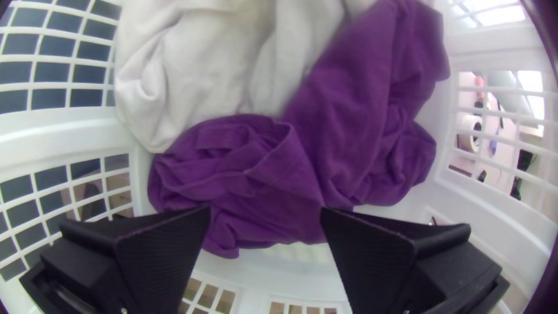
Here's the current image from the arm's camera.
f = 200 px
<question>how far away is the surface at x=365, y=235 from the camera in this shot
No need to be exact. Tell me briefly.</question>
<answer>Close to 0.07 m.</answer>
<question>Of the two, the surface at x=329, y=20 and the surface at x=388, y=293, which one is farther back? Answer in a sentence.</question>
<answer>The surface at x=329, y=20 is farther.</answer>
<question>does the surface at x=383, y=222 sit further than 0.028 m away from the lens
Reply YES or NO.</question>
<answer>YES</answer>
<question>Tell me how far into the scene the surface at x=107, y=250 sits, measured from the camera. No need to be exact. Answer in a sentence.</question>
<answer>I'd estimate 0.04 m.</answer>
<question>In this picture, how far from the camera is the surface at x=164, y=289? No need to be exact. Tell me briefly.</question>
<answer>Depth: 0.06 m.</answer>
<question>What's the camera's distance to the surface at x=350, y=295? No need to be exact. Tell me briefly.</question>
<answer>Approximately 0.07 m.</answer>
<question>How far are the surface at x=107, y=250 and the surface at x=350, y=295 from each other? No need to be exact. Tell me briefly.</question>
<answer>Looks like 0.10 m.</answer>
